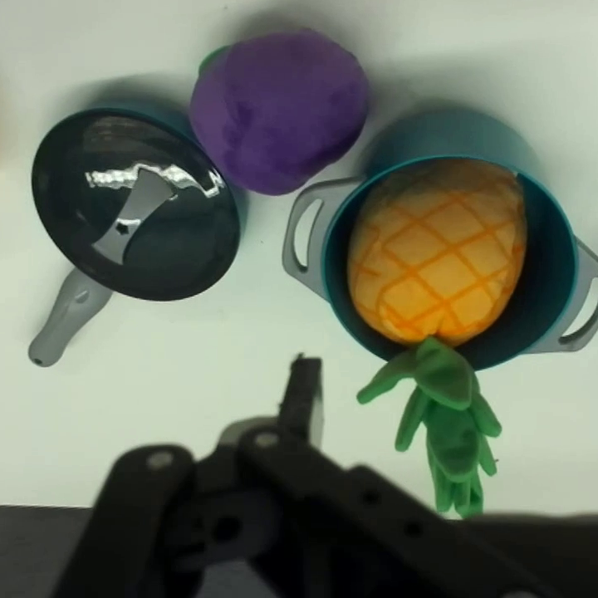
Prompt: What does the purple toy located at (x=281, y=108) measure across?
A: 13 centimetres
B: 8 centimetres
C: 5 centimetres
D: 3 centimetres
Response: B: 8 centimetres

Prompt: Could you estimate how far the plushie located at (x=442, y=250) is from the camera?
A: 12 centimetres
B: 25 centimetres
C: 98 centimetres
D: 49 centimetres
Response: B: 25 centimetres

Prompt: closer to camera: the blue pot located at (x=455, y=133) or the lidded pan located at (x=139, y=215)?
A: the blue pot
B: the lidded pan
Response: A: the blue pot

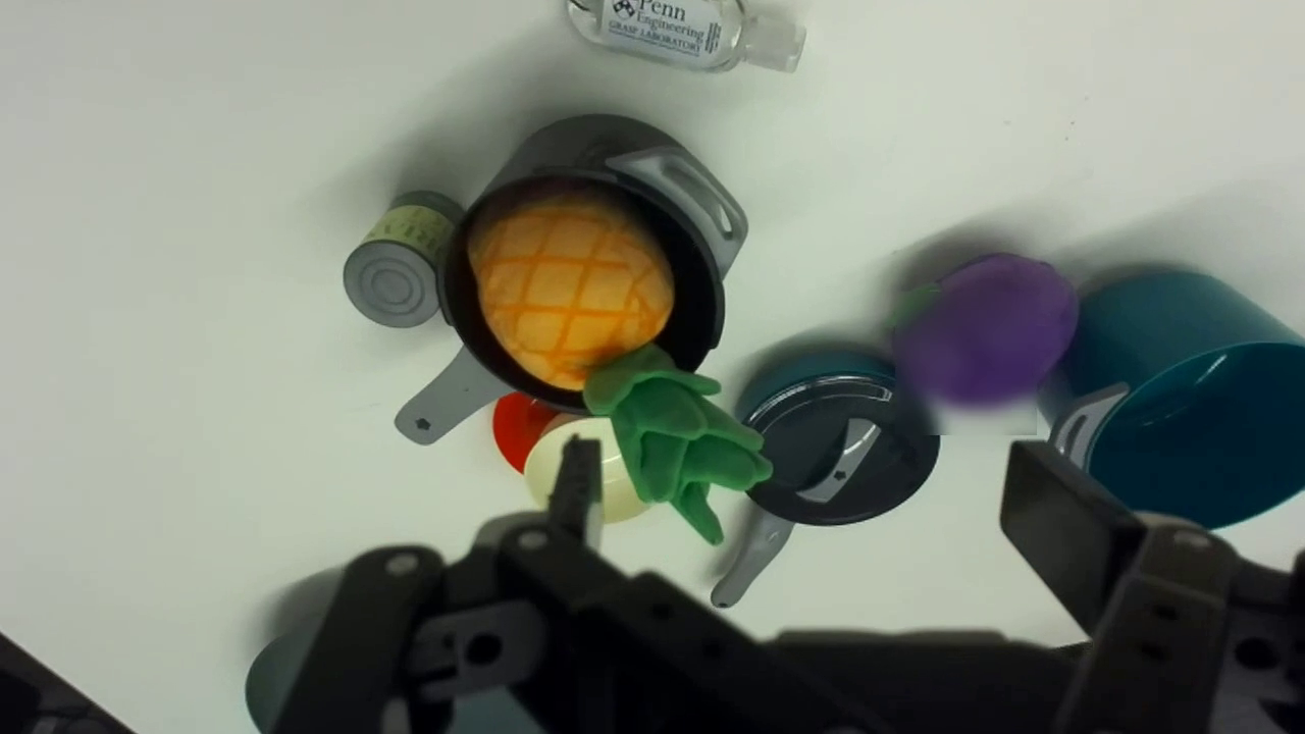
Prompt: What does the pineapple located at (x=572, y=290) measure across?
A: 4 centimetres
B: 1 centimetre
C: 7 centimetres
D: 2 centimetres
Response: C: 7 centimetres

Prompt: Could you estimate how far the purple toy located at (x=988, y=325) is from the camera?
A: 68 centimetres
B: 34 centimetres
C: 138 centimetres
Response: B: 34 centimetres

Prompt: closer to camera: the small pan located at (x=837, y=450) or the pineapple located at (x=572, y=290)?
A: the small pan
B: the pineapple
Response: B: the pineapple

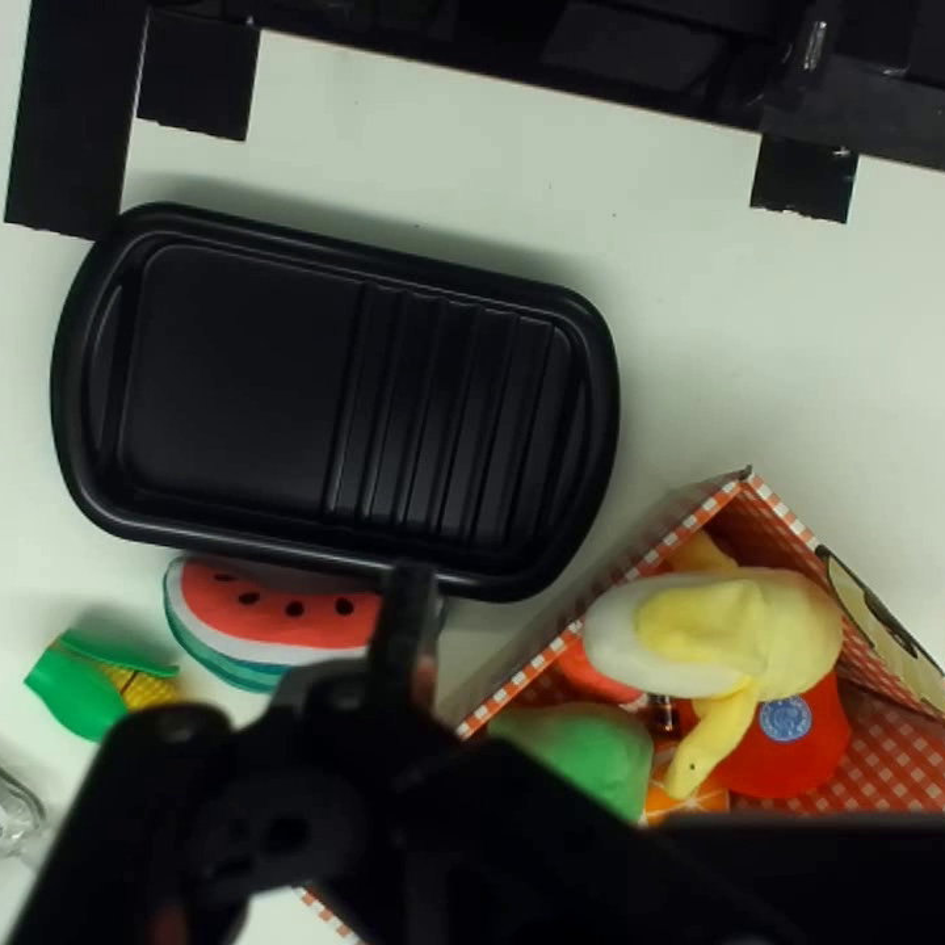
Prompt: What does the black tray located at (x=225, y=379) measure across?
A: 27 centimetres
B: 15 centimetres
C: 79 centimetres
D: 46 centimetres
Response: B: 15 centimetres

Prompt: Could you estimate how far the black tray located at (x=225, y=379) is from the camera?
A: 45 centimetres
B: 25 centimetres
Response: A: 45 centimetres

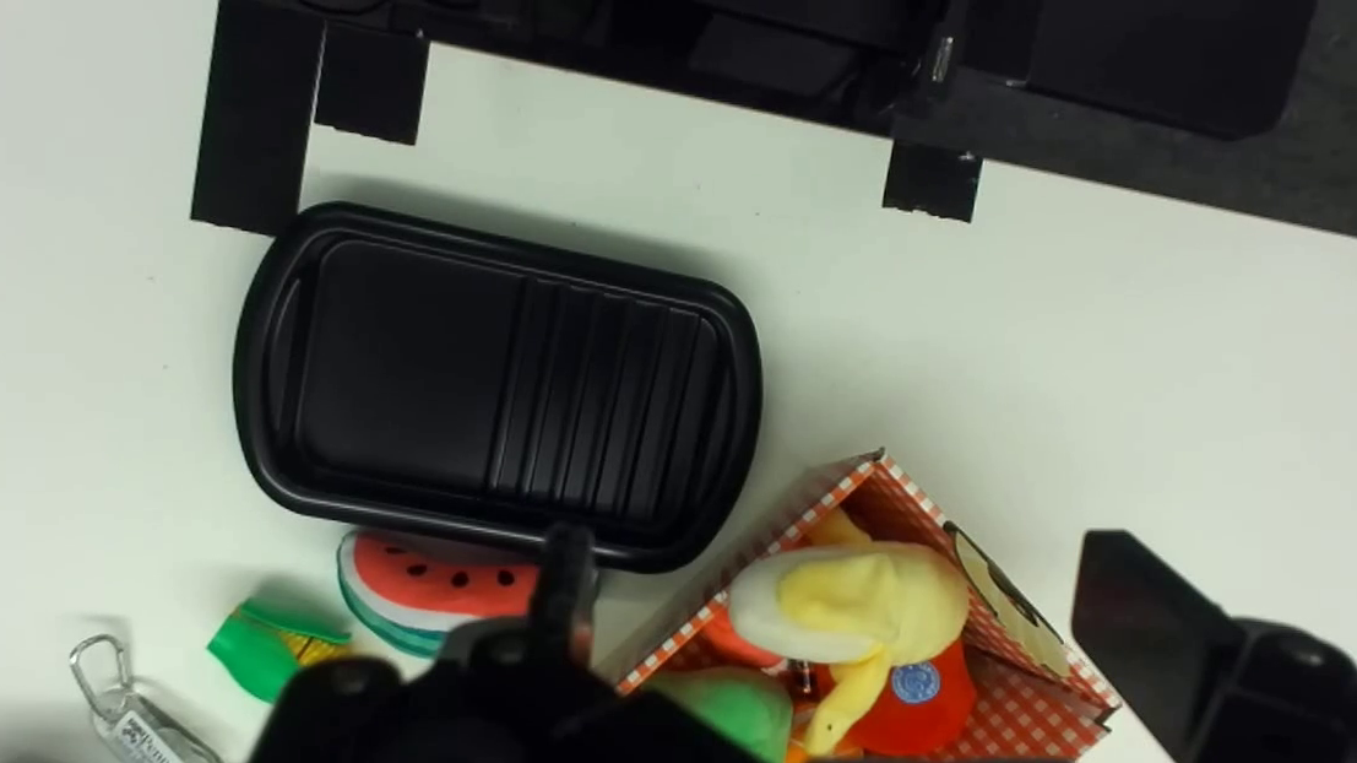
Prompt: What does the black square tray located at (x=494, y=382) measure across?
A: 9 centimetres
B: 26 centimetres
C: 15 centimetres
D: 5 centimetres
Response: C: 15 centimetres

Prompt: Could you estimate how far the black square tray located at (x=494, y=382) is from the camera?
A: 46 centimetres
B: 5 centimetres
C: 10 centimetres
D: 22 centimetres
Response: A: 46 centimetres

